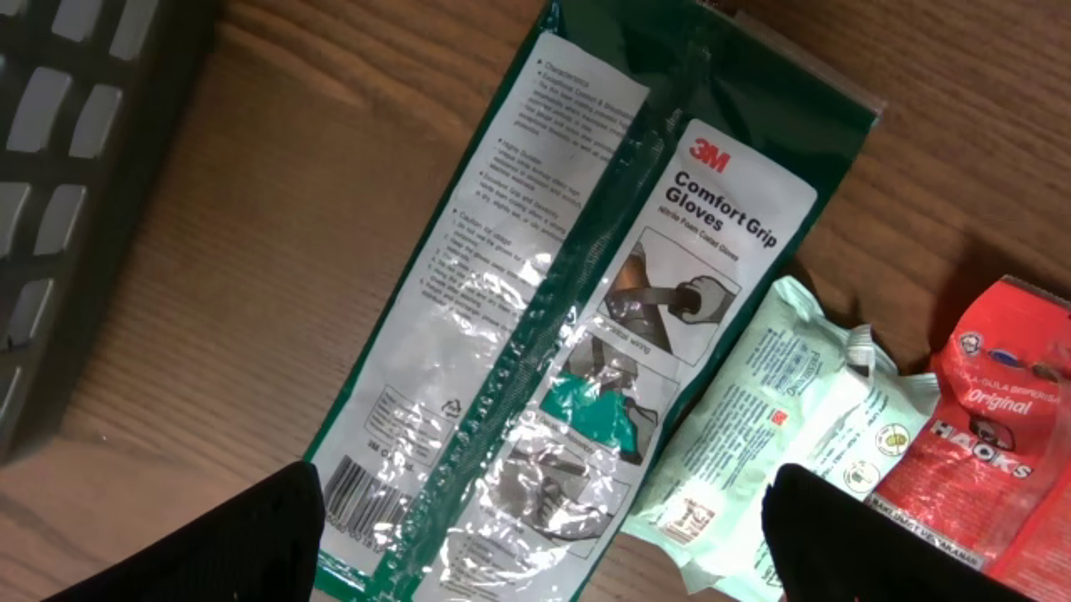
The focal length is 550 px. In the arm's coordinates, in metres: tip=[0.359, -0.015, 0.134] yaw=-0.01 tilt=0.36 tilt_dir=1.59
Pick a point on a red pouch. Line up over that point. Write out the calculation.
Red pouch: pixel (973, 479)
Where the gripper would land: (540, 353)
Gap right in the picture ≈ 0.166 m
Gap up in the picture ≈ -0.043 m
Picture right, in the arm's axes = (cos(yaw), sin(yaw)) = (cos(-0.01), sin(-0.01)) = (1.000, -0.010)
Picture up, in the arm's axes = (-sin(yaw), cos(yaw)) = (0.010, 1.000)
Move = gap right × picture right + gap up × picture up = 0.166 × (1.000, -0.010) + (-0.043) × (0.010, 1.000) = (0.166, -0.045) m
Target = tip + move = (0.359, -0.015) + (0.166, -0.045) = (0.525, -0.060) m
Length of the move = √(0.166² + (-0.045)²) = 0.172 m
Lined up already (within 0.02 m)? 0.172 ≥ 0.02, so no
